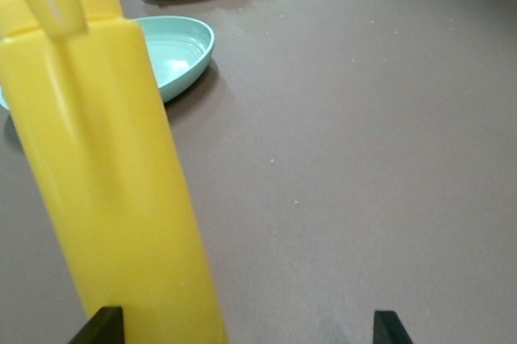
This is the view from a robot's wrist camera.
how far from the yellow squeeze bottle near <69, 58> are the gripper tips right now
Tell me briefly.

Something like 4.4 inches.

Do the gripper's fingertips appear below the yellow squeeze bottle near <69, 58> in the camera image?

Yes.

